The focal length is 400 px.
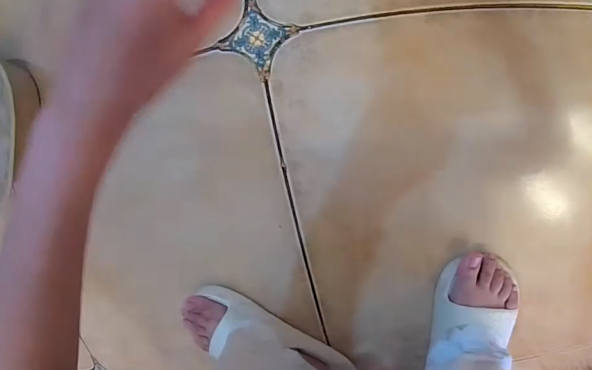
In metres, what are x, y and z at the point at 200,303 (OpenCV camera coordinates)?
(-0.136, 0.159, 0.521)

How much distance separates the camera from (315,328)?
539mm

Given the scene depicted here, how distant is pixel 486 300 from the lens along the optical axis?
42.8 centimetres

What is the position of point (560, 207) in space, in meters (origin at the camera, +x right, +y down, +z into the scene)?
(0.331, 0.023, 0.418)

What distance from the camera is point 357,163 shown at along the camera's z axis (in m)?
0.453

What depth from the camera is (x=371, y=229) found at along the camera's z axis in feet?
1.564

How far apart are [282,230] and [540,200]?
0.330 metres

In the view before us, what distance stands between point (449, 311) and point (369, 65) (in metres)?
0.311

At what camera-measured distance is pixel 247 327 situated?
1.558 feet

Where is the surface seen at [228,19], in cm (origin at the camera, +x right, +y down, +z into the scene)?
(-8.3, -19.0, 42.6)

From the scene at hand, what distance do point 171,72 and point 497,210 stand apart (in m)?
0.402

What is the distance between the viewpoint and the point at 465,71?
0.391m

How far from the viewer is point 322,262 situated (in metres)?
0.505

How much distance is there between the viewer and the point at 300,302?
0.530 metres

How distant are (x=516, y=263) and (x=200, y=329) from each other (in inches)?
17.49

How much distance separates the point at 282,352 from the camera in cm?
47.4
